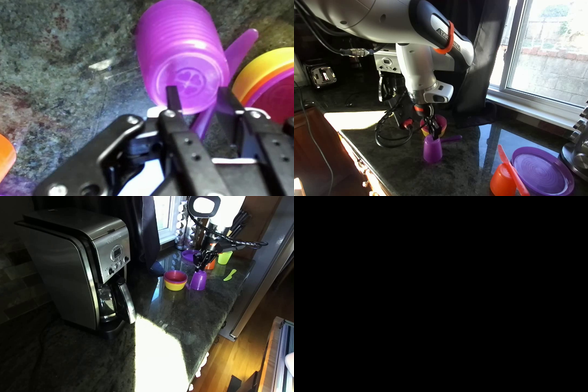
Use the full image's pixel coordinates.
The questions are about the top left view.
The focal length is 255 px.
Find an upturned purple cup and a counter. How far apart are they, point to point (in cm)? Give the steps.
Upturned purple cup: at (178, 27), depth: about 17.3 cm
Counter: at (59, 53), depth: about 24.7 cm
Offset across the image: about 10.8 cm
Depth offset = 24.7 - 17.3 = 7.4 cm
Straight-line distance = sqrt(offset across the image^2 + depth offset^2) = sqrt(10.8^2 + 7.4^2) = 13.1 cm
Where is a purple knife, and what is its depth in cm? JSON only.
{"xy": [239, 50], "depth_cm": 25.0}
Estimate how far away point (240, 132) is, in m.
0.132
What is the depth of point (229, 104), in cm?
14.5
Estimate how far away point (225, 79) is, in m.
0.170
